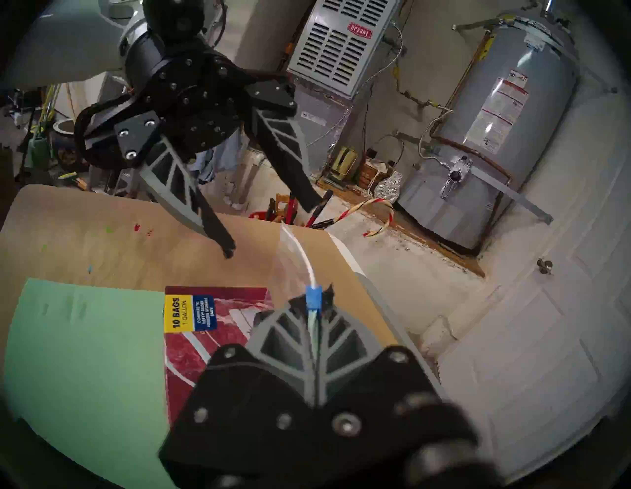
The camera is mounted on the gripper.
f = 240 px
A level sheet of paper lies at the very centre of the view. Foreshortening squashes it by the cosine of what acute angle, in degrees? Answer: 61 deg.
